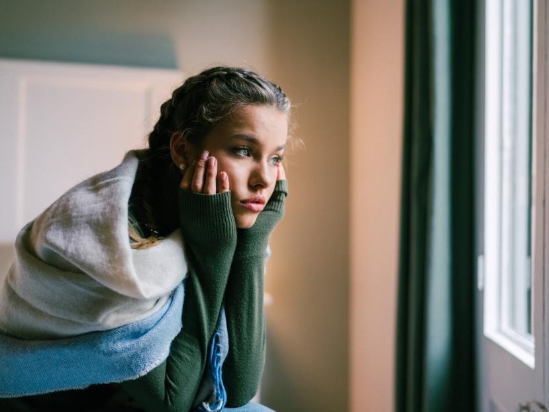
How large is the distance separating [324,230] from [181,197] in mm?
1334

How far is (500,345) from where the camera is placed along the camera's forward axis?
1.05 m

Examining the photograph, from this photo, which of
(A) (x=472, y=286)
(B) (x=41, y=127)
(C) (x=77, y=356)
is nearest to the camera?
(C) (x=77, y=356)

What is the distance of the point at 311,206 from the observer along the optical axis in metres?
2.02

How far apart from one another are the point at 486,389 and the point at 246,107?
0.91 m

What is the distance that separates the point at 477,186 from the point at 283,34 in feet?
3.97

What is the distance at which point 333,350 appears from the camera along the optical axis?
2047 millimetres

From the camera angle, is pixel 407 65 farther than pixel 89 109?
No

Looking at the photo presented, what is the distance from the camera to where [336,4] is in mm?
2043

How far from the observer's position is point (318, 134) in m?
2.02

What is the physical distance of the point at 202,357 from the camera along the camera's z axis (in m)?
0.76

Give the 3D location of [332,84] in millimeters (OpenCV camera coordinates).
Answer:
(256, -540, 2027)

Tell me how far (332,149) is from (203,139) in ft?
4.25

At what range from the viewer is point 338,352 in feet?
6.72

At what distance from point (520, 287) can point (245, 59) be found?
141 cm

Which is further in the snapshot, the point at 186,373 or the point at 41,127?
the point at 41,127

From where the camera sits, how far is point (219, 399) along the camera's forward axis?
2.56ft

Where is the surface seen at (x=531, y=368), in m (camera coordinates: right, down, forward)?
(0.53, 0.33, 0.93)

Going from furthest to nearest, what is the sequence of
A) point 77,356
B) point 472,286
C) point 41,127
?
point 41,127, point 472,286, point 77,356

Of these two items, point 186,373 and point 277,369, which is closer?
point 186,373

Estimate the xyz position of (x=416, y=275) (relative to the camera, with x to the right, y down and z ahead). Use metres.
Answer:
(0.37, 0.18, 1.20)

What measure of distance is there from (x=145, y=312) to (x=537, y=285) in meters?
0.73

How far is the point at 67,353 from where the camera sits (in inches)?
25.8
